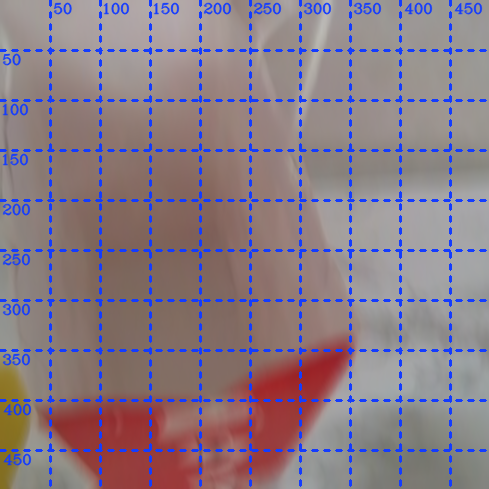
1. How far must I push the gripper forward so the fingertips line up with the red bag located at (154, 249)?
34.9 cm
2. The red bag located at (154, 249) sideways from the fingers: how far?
left by 13.9 cm
